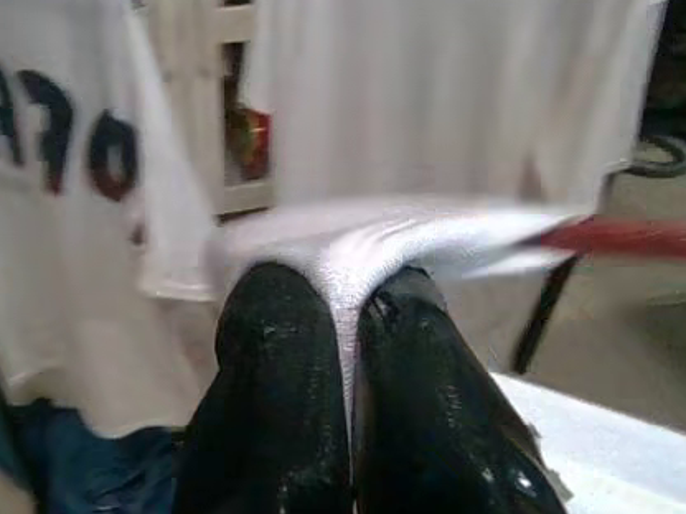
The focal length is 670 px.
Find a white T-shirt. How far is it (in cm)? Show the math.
Pixel: (459, 22)
Endpoints: (256, 17), (651, 54)
Size in the image = sqrt((651 - 256)^2 + (54 - 17)^2) = 397 px
True size: about 37.0 cm
Distance = focal length * true size / size in the image = 670 * 37.0 / 397 = 62.4 cm
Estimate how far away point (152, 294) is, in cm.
52.9
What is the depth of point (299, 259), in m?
0.083
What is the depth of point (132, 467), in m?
0.935
